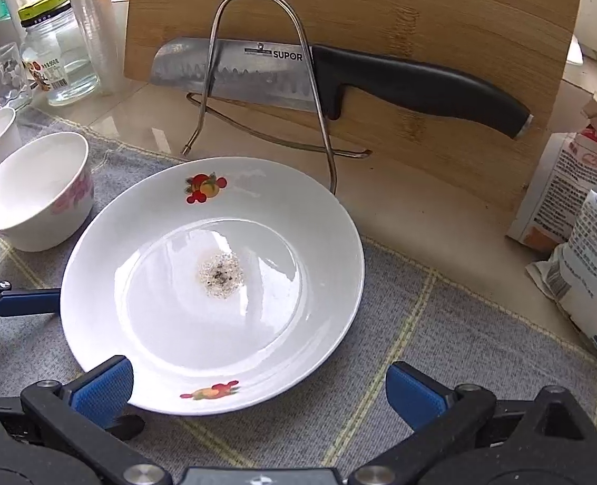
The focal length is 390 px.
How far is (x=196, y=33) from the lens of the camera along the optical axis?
0.897 feet

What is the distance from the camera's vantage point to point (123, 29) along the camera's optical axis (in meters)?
0.390

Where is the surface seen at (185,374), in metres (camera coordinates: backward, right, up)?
(-0.198, -0.061, -0.072)

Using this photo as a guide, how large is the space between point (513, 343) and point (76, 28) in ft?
1.801

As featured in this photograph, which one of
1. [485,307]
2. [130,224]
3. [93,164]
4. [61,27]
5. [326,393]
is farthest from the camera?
[61,27]

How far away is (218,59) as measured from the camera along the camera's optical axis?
265 millimetres

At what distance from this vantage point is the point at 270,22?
0.235 meters

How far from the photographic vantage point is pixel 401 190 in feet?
0.967

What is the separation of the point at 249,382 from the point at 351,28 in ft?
0.699

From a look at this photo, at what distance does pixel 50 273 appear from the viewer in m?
0.254

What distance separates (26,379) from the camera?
0.200 metres

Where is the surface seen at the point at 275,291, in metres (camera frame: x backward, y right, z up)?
(-0.233, -0.014, -0.029)

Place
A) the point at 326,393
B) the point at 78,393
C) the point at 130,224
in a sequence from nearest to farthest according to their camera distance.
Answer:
the point at 78,393 < the point at 326,393 < the point at 130,224

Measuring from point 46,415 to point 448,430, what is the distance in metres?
0.085

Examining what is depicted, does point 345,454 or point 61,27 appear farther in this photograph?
point 61,27

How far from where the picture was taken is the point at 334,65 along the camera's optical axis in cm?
21.5

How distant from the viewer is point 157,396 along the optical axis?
0.172 metres

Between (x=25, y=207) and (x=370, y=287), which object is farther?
(x=25, y=207)

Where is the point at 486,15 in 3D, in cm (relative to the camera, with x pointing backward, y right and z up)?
(-17.3, 10.7, 12.7)

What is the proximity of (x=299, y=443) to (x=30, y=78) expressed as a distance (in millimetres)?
563

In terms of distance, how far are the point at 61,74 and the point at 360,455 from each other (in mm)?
515

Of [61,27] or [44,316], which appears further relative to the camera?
[61,27]
